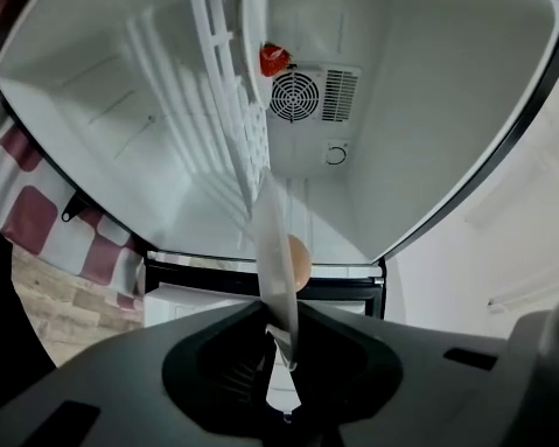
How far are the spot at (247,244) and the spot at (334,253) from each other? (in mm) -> 151
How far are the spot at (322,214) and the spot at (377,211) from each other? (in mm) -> 105
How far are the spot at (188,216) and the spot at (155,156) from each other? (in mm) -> 132
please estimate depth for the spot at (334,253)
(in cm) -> 29.3
